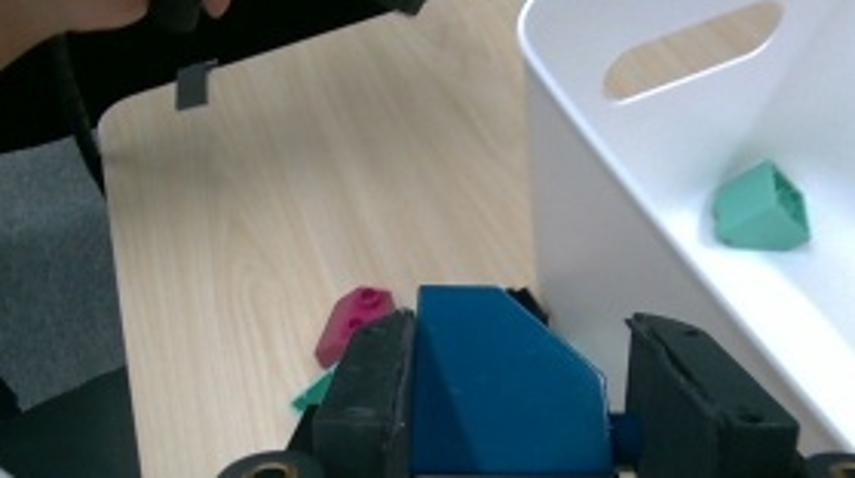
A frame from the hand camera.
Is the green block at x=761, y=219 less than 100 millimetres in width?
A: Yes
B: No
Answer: A
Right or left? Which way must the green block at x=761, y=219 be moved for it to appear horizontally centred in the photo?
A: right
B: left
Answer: B
